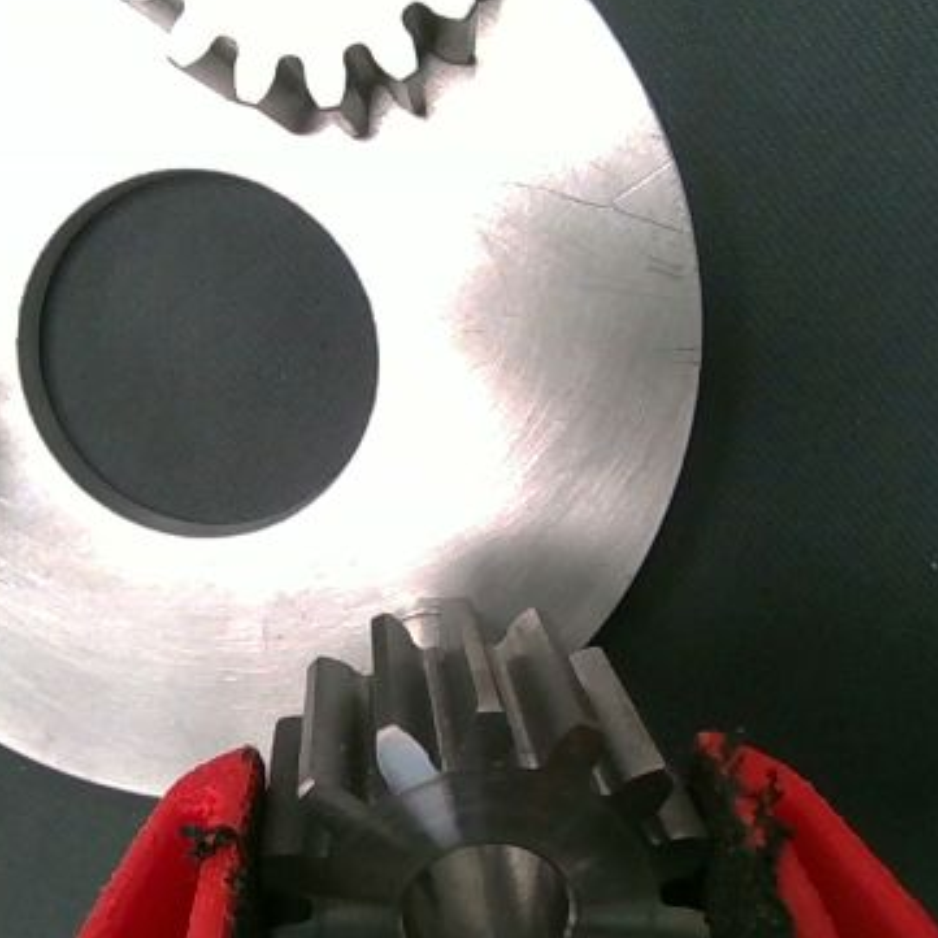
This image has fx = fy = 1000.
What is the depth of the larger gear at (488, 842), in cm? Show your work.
True span ≈ 3.7 cm
Opposite edges: (266, 856), (702, 830)
Span in pixels = √((702 − 266)² + (856 − 830)²) = 437 px
Distance = focal length × true span ÷ span in pixels = 1000 × 3.7 ÷ 437 = 8.5 cm
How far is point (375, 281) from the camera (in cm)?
13.5
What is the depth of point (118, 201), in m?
0.14
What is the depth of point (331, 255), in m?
0.14
